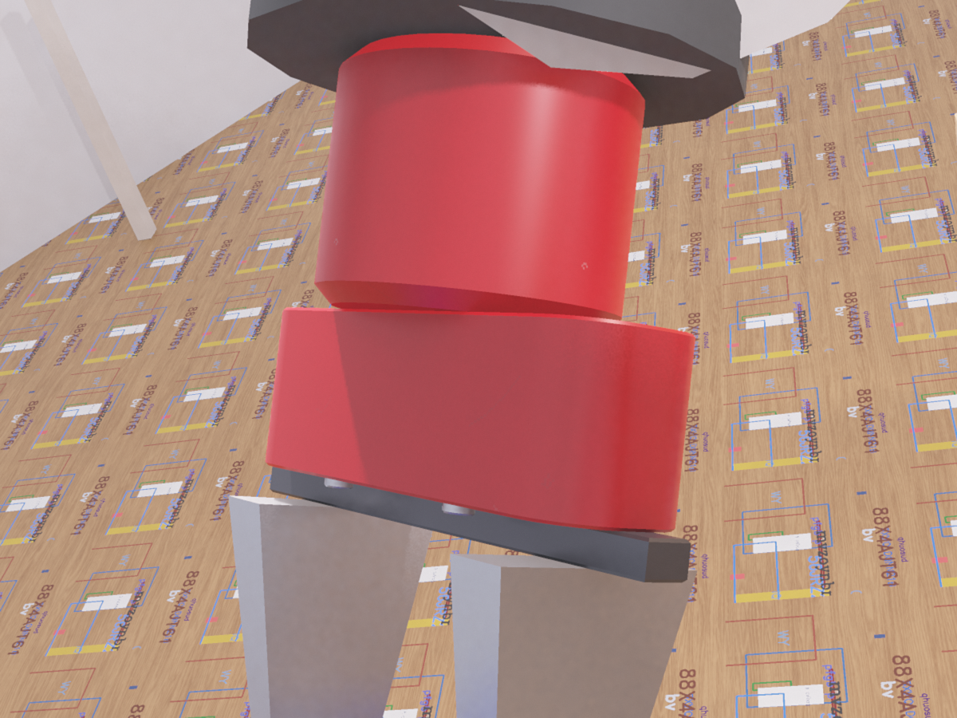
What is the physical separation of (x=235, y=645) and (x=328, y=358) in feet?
6.311

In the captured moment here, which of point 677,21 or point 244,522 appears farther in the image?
point 244,522

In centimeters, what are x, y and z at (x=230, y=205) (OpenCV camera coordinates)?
(-60.4, -37.5, 331.2)

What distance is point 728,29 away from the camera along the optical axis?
0.204 meters

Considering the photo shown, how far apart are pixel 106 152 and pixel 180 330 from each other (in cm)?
53.9

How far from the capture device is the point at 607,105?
0.682ft

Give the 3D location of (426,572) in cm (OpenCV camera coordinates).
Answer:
(-8.0, 32.9, 209.1)

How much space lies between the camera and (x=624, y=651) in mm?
198

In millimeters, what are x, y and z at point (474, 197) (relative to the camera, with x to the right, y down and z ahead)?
(-1, -24, 200)

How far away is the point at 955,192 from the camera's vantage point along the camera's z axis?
8.342 feet

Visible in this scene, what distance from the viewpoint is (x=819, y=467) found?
2050 millimetres

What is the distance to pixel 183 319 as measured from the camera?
9.583 feet

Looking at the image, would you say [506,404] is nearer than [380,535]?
Yes

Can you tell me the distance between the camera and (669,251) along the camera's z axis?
8.649ft

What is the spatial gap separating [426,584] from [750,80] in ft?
5.276

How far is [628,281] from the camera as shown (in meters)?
2.592

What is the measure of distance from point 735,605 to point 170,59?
7.585 ft

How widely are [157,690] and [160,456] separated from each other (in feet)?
1.948

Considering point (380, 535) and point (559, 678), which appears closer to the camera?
point (559, 678)

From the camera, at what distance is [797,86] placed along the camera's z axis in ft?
9.978
